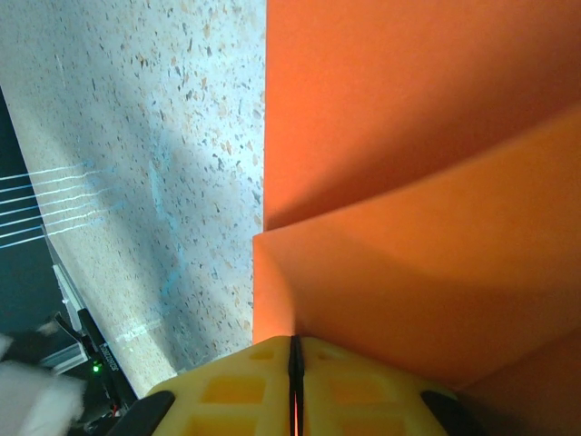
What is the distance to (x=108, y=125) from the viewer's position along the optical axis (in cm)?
16.6

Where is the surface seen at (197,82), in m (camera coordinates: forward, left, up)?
(0.097, 0.026, 0.038)

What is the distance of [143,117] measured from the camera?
0.432 feet

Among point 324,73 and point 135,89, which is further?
point 135,89

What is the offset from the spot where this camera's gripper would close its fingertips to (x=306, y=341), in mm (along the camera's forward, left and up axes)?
(-8, -2, 6)

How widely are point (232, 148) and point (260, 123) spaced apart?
0.014 m

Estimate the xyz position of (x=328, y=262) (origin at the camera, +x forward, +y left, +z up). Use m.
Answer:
(0.075, -0.008, -0.009)

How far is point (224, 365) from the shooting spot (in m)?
0.073

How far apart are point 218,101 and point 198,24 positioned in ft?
0.063

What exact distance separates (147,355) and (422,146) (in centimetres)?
26.1

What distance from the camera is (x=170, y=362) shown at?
211 millimetres

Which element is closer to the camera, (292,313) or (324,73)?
(324,73)

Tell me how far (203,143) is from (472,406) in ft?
0.295

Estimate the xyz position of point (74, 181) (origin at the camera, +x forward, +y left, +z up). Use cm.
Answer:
(26.5, 16.3, 3.0)

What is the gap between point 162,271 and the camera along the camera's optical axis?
0.170 metres

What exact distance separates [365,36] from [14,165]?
60.3 cm

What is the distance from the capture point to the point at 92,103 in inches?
6.90

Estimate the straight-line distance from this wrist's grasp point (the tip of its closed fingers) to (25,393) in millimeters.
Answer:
74

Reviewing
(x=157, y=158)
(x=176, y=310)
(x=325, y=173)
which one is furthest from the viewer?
(x=176, y=310)

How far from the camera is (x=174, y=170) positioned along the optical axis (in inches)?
4.91

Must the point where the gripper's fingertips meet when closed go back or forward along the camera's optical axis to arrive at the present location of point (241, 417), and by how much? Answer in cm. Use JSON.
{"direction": "back", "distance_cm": 3.6}

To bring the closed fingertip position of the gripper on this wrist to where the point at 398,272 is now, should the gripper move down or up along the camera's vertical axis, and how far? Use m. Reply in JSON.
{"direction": "up", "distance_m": 0.026}

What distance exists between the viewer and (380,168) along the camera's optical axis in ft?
0.197

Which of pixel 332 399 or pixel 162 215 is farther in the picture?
pixel 162 215

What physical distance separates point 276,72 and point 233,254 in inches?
2.28

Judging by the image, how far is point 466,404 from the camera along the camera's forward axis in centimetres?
6.2

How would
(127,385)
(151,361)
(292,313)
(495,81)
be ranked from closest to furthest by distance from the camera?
(495,81) < (292,313) < (151,361) < (127,385)
